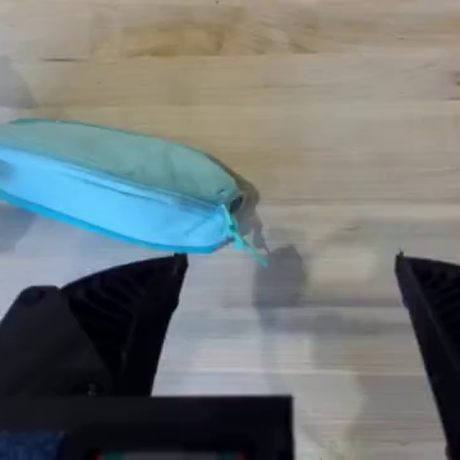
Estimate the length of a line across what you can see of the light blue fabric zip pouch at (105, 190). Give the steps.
Physical span ~ 8.5 cm
Edges: (95, 231), (120, 130)
Span in pixels = sqrt((120 - 95)**2 + (231 - 130)**2) = 104 px
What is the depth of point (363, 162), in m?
0.410
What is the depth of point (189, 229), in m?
0.358
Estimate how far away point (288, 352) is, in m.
0.403
